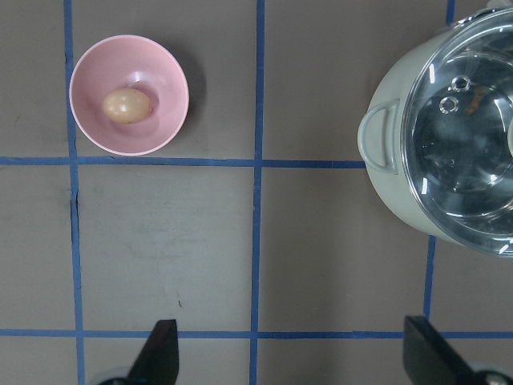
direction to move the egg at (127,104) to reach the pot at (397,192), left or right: right
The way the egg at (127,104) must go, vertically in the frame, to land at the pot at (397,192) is down.
